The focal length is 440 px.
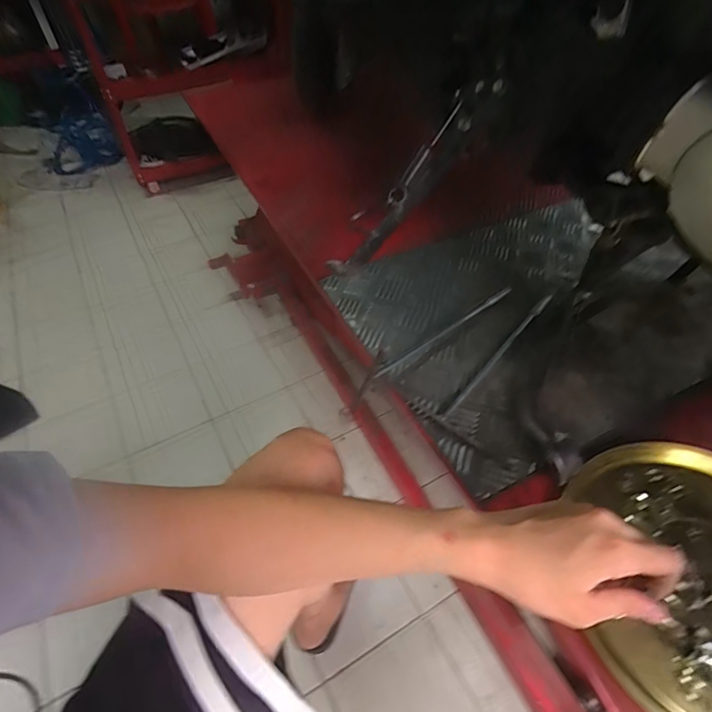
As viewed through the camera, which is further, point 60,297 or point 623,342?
point 60,297

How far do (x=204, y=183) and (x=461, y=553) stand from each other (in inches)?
62.88

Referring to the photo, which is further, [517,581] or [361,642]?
[361,642]

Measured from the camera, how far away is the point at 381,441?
1005mm

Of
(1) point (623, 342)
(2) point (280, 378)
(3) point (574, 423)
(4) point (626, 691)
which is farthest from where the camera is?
(2) point (280, 378)

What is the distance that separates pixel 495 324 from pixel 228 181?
1.27m

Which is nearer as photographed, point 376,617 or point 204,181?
point 376,617

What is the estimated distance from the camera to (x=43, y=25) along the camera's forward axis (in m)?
1.51

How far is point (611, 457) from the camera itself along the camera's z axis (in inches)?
18.39

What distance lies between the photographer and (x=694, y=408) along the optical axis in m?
0.51

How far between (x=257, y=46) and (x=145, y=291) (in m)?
0.79

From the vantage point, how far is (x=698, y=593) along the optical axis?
0.38m

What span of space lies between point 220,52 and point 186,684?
5.000 ft

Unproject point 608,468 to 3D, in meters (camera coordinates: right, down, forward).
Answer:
(0.264, 0.117, 0.461)

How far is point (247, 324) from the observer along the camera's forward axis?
1216 mm

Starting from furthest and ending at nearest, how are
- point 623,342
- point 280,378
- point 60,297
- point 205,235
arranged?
point 205,235 → point 60,297 → point 280,378 → point 623,342

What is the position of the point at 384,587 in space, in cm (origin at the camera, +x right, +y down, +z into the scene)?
(5.1, 42.4, 80.8)

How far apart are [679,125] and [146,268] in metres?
1.38

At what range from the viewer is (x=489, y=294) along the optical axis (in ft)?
2.09

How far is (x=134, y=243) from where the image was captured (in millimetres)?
1389

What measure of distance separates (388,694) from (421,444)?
0.46 meters

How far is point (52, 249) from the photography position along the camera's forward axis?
1.36 m

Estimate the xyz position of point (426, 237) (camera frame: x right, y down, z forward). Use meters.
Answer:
(0.108, -0.181, 0.675)
